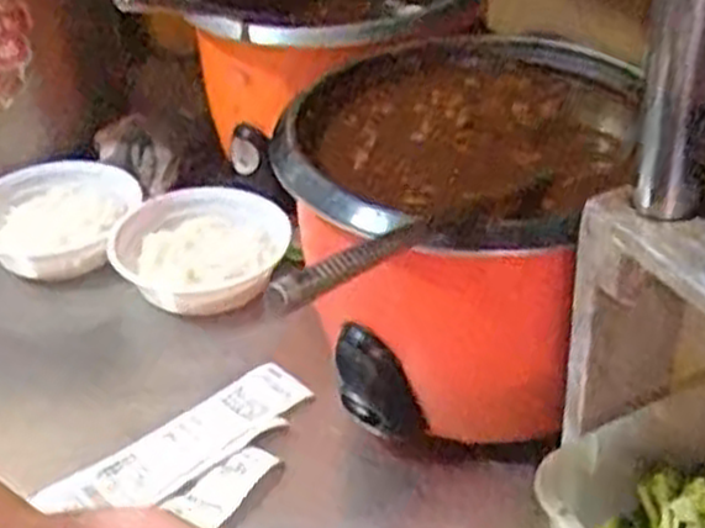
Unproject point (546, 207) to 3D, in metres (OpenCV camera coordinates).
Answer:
(0.130, -0.038, 0.653)

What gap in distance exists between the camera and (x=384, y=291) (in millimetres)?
651

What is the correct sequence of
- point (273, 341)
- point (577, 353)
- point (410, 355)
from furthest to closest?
1. point (273, 341)
2. point (410, 355)
3. point (577, 353)

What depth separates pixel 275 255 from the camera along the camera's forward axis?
0.897 meters

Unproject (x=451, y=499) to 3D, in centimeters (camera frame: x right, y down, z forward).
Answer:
(7.2, 17.1, 71.0)

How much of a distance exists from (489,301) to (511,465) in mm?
162

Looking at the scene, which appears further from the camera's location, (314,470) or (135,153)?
(135,153)

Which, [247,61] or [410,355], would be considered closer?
[410,355]

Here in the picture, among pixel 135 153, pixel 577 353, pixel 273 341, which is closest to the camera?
pixel 577 353

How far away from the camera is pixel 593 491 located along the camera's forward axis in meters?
0.632

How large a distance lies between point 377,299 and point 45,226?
427 millimetres

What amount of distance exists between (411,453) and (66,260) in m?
0.384

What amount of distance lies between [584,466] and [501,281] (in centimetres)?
13.4

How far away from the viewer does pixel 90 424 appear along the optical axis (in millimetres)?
842

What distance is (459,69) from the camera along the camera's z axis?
0.780 m

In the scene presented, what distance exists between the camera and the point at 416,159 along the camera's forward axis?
0.713 metres

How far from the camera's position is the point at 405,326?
0.659m

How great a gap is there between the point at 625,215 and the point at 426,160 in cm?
21.6

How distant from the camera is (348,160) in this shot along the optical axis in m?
0.690

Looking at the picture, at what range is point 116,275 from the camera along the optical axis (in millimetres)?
892

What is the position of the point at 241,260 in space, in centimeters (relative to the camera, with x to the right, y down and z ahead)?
(-10.0, -0.3, 88.4)

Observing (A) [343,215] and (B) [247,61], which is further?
(B) [247,61]

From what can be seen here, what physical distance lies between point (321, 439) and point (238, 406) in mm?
79
